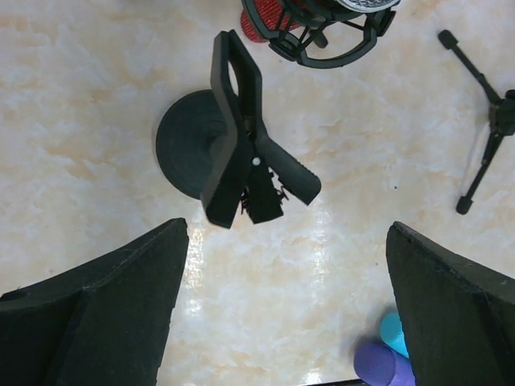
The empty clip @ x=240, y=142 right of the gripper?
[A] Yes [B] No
B
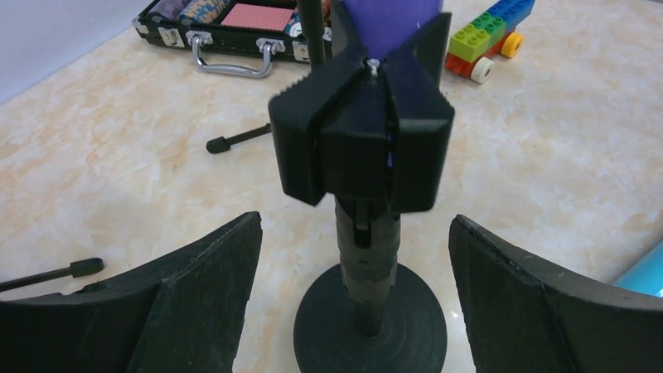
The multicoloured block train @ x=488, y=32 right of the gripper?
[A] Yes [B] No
A
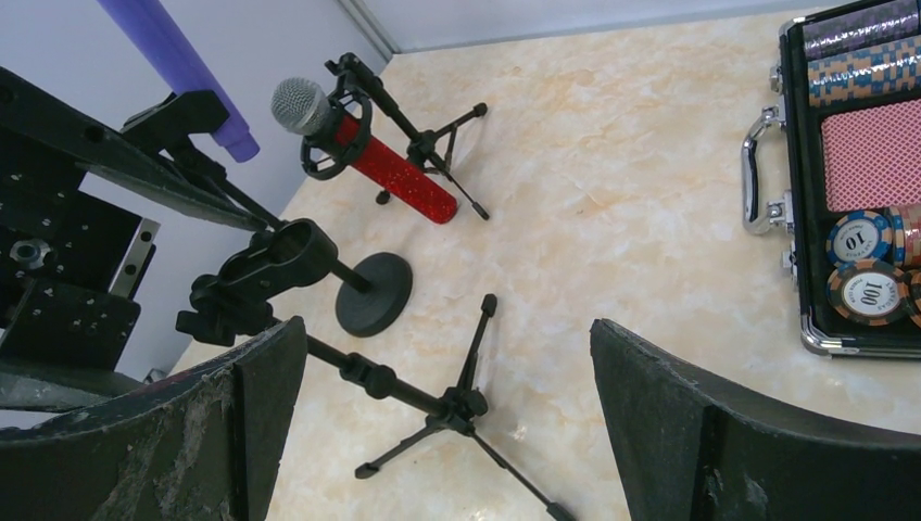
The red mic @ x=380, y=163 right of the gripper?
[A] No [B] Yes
A
